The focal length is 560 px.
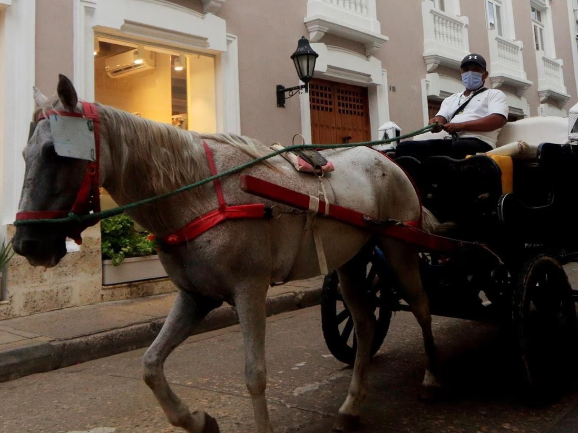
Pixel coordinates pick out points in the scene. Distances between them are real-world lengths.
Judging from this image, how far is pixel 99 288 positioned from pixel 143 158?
485cm

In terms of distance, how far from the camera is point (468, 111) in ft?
13.6

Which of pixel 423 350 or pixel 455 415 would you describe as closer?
pixel 455 415

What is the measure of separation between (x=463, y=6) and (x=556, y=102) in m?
5.74

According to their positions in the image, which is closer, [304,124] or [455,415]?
[455,415]

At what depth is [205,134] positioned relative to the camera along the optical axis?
2672 mm

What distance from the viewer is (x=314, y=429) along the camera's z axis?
3023mm

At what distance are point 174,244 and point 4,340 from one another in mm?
3443

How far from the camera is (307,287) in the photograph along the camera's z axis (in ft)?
24.1

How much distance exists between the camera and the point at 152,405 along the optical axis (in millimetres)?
3502

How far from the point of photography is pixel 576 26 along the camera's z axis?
19.2m

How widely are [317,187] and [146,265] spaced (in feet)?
16.0

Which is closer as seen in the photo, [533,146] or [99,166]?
[99,166]

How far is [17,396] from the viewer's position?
3996mm

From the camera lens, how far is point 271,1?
30.1 ft

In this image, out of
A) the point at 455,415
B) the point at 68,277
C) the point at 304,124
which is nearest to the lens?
the point at 455,415

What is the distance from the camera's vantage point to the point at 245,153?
2.63 m

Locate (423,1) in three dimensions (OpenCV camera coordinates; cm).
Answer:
(291, -463, 1222)

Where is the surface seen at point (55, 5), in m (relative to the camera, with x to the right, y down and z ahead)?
(-2.75, -2.48, 6.85)

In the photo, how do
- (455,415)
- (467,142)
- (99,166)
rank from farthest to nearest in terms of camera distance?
1. (467,142)
2. (455,415)
3. (99,166)

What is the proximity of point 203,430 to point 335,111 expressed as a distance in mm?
8320

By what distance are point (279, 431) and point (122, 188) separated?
1566mm

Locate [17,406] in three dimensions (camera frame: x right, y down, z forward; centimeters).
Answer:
(-179, 125, 373)
